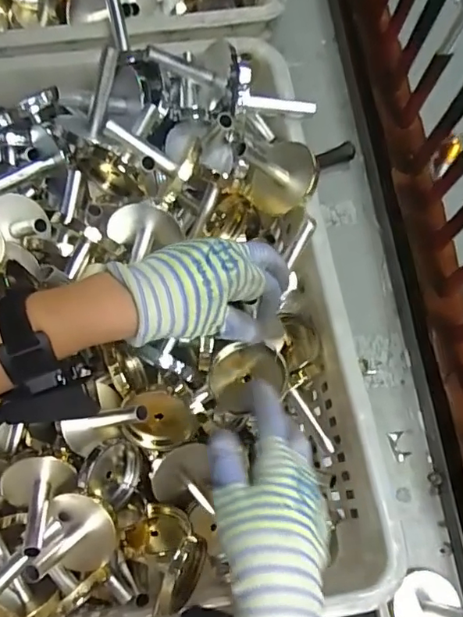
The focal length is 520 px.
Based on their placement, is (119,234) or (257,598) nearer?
(257,598)

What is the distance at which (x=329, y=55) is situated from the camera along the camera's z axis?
0.720 metres

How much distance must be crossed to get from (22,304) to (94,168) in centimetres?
16.2

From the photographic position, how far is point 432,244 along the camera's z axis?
1.992 feet

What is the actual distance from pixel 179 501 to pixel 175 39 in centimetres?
45.3

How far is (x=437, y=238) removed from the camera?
0.595 m

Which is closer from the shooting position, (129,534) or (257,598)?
(257,598)

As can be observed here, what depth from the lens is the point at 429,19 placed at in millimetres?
605

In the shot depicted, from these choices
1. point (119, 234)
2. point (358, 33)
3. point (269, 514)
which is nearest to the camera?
point (269, 514)

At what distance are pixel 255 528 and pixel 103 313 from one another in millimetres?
171

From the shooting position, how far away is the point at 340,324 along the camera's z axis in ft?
1.492

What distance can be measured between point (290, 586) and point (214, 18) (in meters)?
0.528

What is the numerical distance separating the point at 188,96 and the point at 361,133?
0.783 ft

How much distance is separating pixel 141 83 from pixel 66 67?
97mm

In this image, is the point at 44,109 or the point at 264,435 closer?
the point at 264,435

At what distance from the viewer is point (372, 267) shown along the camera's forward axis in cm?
61.2

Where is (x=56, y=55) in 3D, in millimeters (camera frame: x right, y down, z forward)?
(-173, -242, 544)

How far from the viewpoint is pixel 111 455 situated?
465 millimetres

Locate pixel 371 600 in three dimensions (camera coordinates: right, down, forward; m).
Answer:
(0.104, 0.217, 0.370)

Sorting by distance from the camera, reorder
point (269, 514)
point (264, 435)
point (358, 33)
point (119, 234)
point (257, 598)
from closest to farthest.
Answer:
point (257, 598)
point (269, 514)
point (264, 435)
point (119, 234)
point (358, 33)

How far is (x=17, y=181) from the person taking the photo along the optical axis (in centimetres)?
48.5

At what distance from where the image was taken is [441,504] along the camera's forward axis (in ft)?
1.680

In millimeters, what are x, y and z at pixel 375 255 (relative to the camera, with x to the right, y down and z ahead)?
(159, -53, 619)
